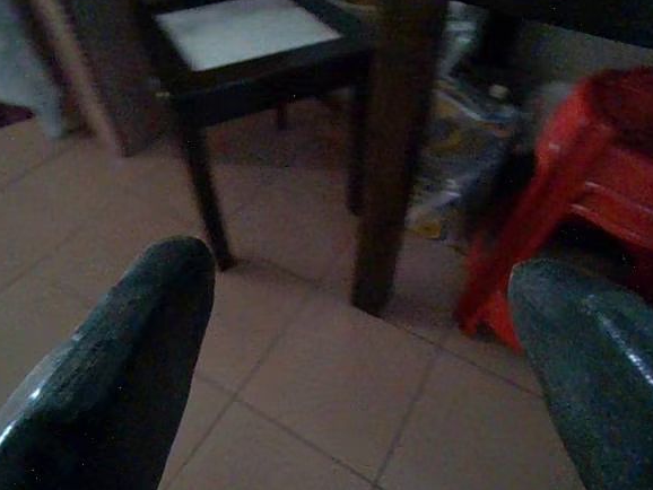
distance from camera to the spot at (132, 268)? Reply in plain English.
Answer: Somewhere near 81 millimeters.
Could you estimate how far the spot at (577, 446) is from the camera? Reply in plain English.
Answer: Its depth is about 75 millimeters.
From the camera's point of view, is the spot at (165, 447) or the spot at (275, 18) farther away? Reply in plain English.
Answer: Farther: the spot at (275, 18)
Say the depth of the spot at (271, 279). Reply in plain English.
Answer: I'd say 954 millimeters.
dist the spot at (165, 447) to the spot at (92, 401)? Reply in plain English.
Answer: 25 millimeters
